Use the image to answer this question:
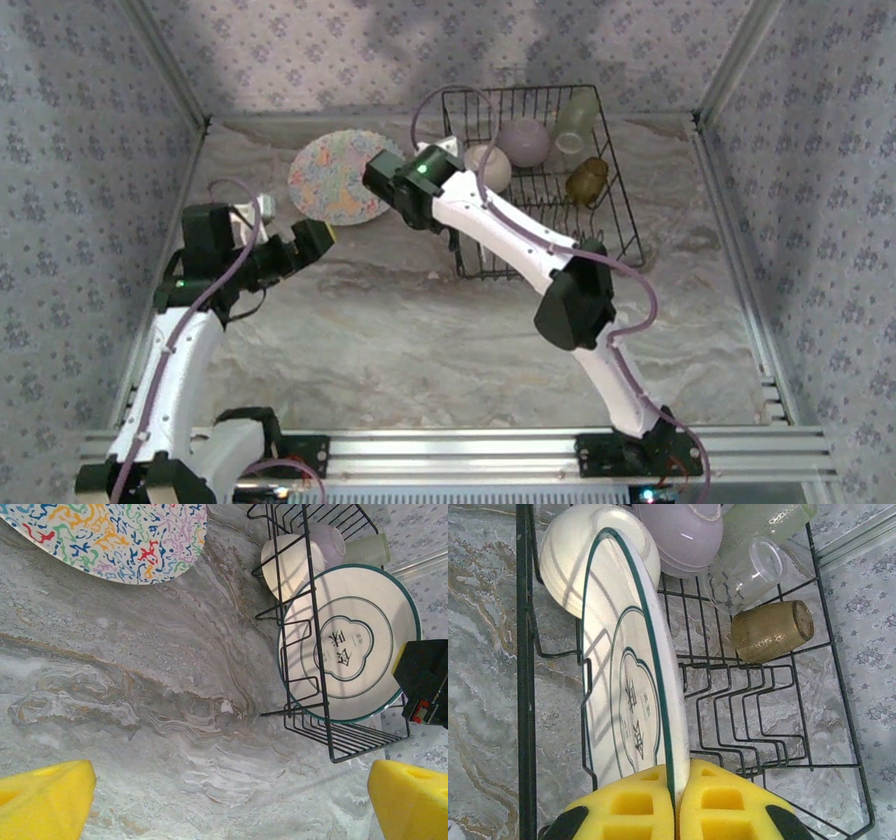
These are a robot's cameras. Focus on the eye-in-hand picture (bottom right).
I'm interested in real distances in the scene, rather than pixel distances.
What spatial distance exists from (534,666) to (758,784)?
0.313 metres

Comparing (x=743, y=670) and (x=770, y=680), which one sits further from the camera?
(x=770, y=680)

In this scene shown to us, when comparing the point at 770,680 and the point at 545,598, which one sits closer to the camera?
the point at 545,598

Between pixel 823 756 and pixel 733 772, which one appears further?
pixel 823 756

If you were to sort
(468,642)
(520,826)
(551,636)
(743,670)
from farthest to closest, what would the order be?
(743,670)
(551,636)
(468,642)
(520,826)

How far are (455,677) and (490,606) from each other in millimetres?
69

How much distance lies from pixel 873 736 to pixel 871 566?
350 mm

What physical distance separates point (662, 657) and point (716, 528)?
27.7 centimetres

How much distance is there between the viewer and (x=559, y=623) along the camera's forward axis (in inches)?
10.70

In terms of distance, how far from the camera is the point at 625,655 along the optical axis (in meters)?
0.143

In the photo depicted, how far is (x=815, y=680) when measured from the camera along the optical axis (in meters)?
0.490

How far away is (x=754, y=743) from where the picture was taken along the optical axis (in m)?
0.377

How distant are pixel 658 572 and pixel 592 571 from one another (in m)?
0.123

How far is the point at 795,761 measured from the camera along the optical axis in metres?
0.415

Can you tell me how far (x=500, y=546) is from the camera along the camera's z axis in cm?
25.8

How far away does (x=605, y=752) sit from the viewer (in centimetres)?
18.3

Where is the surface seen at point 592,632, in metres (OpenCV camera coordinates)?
(-0.050, -0.025, 0.169)

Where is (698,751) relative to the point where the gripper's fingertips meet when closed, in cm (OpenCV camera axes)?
(3.0, 5.8, 23.2)

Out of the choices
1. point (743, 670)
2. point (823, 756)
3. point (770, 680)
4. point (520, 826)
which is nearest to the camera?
point (520, 826)

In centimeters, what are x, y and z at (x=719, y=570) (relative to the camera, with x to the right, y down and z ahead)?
(5.9, -12.7, 34.0)

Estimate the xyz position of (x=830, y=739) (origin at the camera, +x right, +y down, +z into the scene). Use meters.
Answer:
(0.277, 0.117, 0.477)

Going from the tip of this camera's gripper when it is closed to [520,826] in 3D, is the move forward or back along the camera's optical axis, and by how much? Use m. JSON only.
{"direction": "forward", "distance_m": 0.035}

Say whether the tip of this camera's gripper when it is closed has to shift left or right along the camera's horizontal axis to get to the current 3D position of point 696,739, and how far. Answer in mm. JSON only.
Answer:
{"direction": "right", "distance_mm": 27}

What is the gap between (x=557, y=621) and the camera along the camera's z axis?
0.272 meters

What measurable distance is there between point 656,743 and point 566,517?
0.643ft

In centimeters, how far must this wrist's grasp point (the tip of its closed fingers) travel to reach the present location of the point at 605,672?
9.4

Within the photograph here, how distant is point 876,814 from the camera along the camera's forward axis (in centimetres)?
52.8
